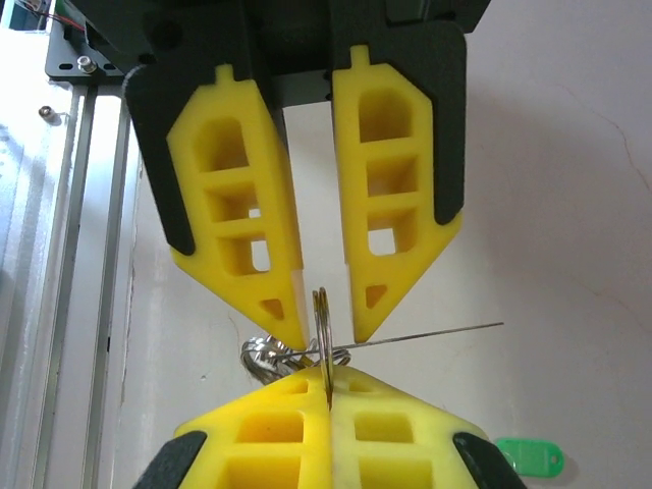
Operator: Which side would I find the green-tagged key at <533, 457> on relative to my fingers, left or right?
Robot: right
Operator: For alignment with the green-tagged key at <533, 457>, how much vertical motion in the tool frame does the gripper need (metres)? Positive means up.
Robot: -0.173
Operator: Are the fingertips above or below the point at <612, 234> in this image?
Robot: below
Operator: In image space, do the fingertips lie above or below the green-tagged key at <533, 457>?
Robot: above
